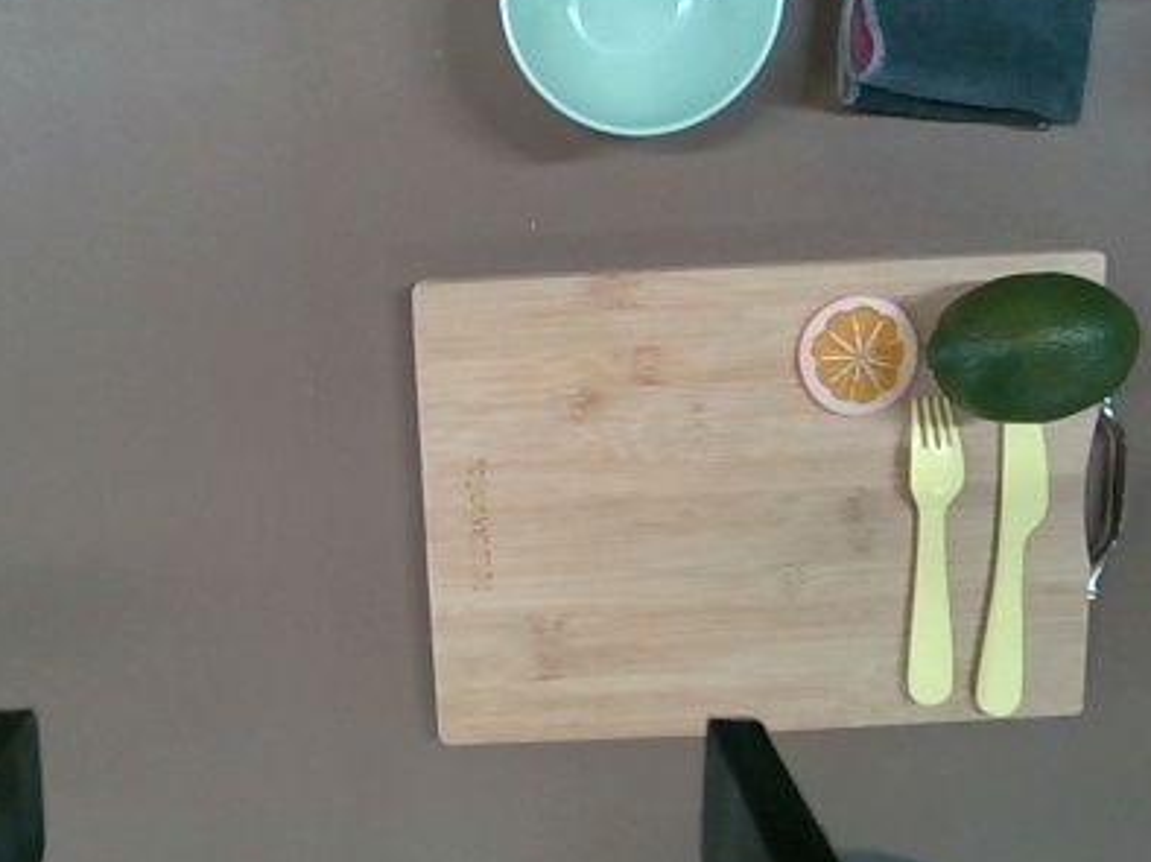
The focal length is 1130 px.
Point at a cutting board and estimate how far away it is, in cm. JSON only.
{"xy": [667, 547], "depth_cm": 55.6}
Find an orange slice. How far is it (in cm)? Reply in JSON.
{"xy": [854, 360], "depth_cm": 53.4}
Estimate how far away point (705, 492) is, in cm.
55.0
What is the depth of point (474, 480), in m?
0.552
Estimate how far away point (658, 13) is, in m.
0.513
